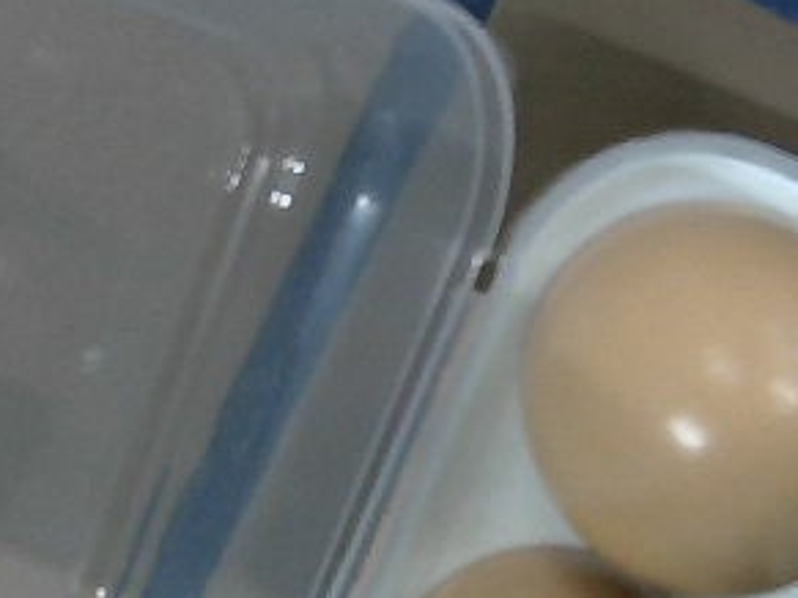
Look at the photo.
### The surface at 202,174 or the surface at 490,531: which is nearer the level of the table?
surface at 202,174

